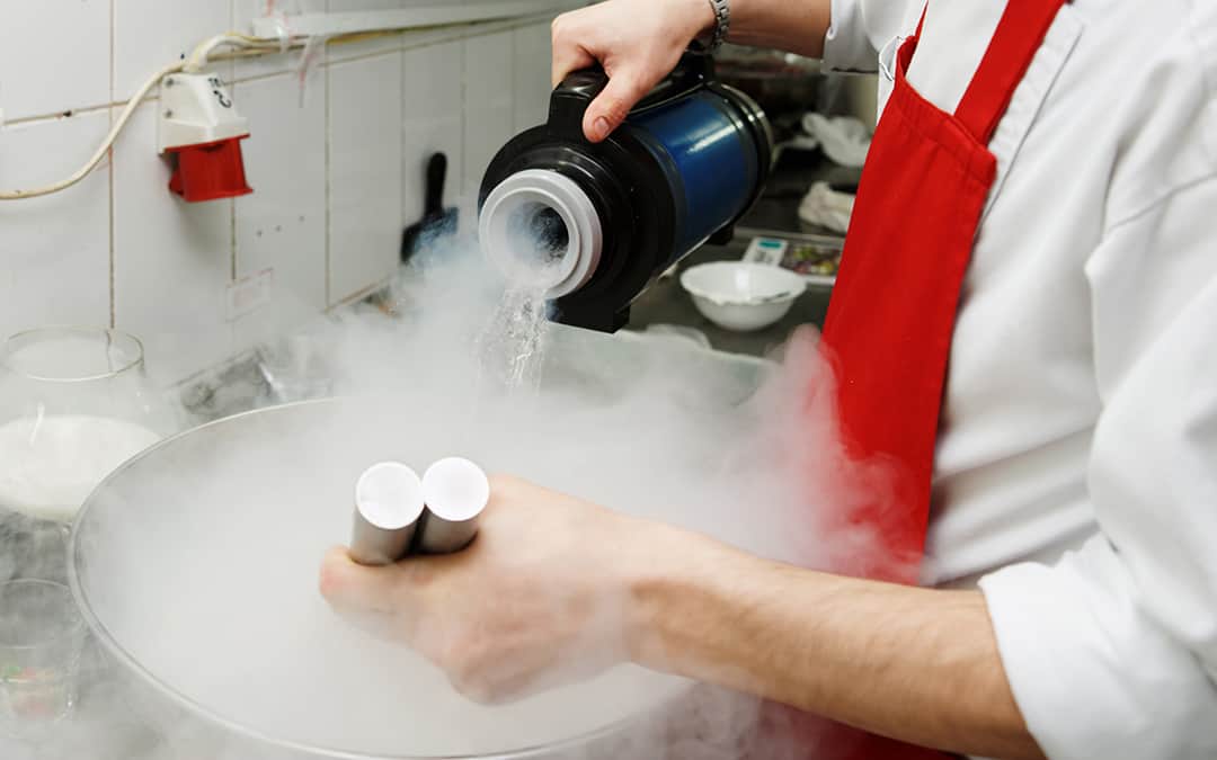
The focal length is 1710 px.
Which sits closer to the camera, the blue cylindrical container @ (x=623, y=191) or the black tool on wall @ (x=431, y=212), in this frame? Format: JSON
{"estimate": "blue cylindrical container"}

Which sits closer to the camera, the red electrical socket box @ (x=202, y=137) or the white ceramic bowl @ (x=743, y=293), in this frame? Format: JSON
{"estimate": "red electrical socket box"}

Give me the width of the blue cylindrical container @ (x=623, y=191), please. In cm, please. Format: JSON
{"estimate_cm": 16}

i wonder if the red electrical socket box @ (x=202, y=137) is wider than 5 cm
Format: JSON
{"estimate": true}

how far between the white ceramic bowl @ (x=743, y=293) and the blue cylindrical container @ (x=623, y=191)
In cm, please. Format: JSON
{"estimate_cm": 108}

